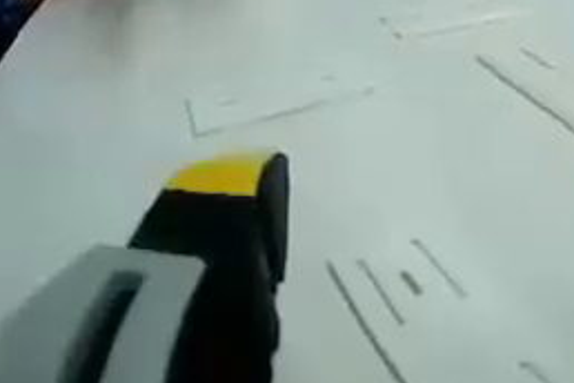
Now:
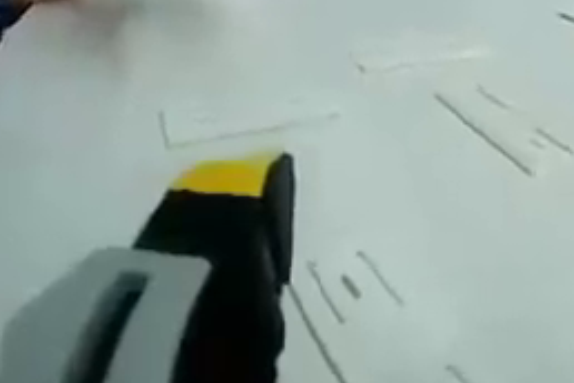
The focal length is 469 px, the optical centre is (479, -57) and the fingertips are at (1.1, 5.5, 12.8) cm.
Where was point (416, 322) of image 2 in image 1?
[481, 315]
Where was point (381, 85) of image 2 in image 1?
[417, 52]
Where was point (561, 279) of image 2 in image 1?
out of view
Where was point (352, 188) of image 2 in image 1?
[396, 169]
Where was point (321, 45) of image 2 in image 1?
[350, 13]
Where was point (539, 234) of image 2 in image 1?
out of view
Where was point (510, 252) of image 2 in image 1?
out of view
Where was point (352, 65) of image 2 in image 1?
[387, 32]
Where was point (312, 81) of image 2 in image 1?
[343, 52]
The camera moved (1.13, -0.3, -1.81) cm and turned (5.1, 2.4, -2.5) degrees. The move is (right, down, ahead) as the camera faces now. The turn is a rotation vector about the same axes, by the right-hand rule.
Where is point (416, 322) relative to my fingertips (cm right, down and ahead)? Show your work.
Same point in image 1: (481, 315)
Lens distortion: too large to triangulate
Estimated depth ≈ 11.9 cm
Right of the camera ≈ -2.1 cm
Down from the camera ≈ 12.8 cm
Offset = (right, down, depth) - fingertips = (-2.1, 12.8, 11.9) - (1.1, 5.5, 12.8) = (-3.2, 7.3, -0.9) cm
Is that point where the fingertips would close? no
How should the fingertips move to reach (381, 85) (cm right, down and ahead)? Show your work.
Same point in image 1: (417, 52)
Lens distortion: too large to triangulate
Estimated depth ≈ 29.8 cm
Right of the camera ≈ -6.5 cm
Down from the camera ≈ 9.5 cm
Offset = (right, down, depth) - fingertips = (-6.5, 9.5, 29.8) - (1.1, 5.5, 12.8) = (-7.6, 4.0, 17.0) cm
Is that point where the fingertips would close? no
